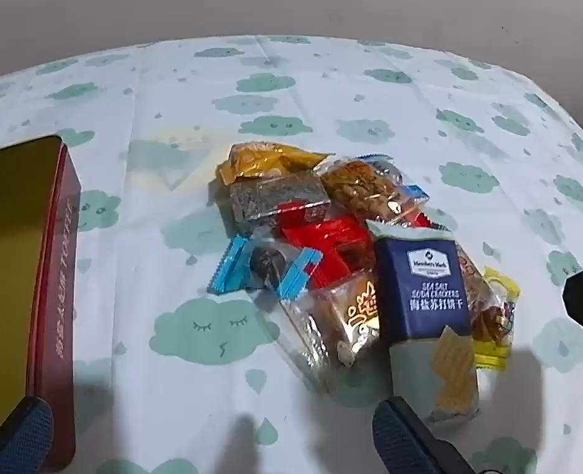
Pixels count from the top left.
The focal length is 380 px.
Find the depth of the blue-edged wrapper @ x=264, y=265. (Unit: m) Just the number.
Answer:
0.215
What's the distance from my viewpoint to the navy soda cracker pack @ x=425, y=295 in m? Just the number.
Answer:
0.200
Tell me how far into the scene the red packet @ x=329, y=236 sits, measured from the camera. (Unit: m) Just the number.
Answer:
0.250
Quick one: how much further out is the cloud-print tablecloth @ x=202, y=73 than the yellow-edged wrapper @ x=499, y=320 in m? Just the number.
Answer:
0.226
